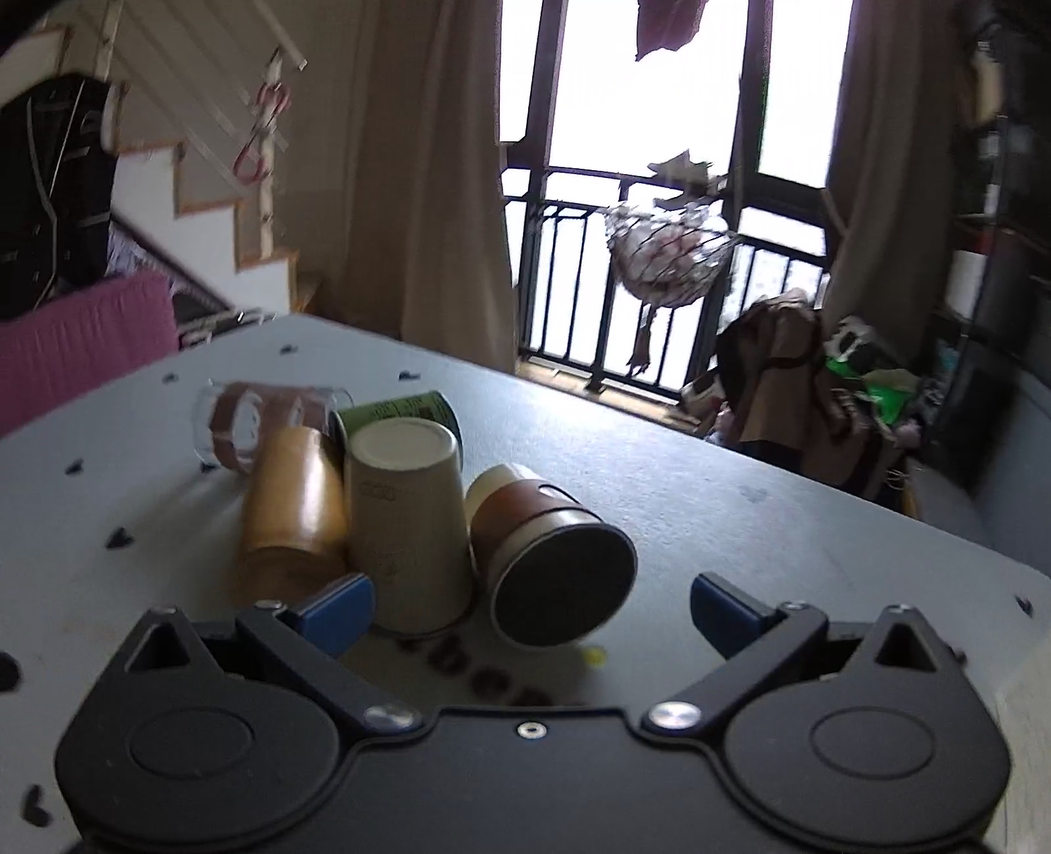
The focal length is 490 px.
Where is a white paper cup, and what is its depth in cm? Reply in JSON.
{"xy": [410, 544], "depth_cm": 22.7}
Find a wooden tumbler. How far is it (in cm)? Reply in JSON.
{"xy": [293, 517], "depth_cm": 22.7}
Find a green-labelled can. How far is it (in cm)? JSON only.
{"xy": [432, 404], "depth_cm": 33.3}
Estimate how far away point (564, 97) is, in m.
1.691
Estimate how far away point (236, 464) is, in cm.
32.9
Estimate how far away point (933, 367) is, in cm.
105.4
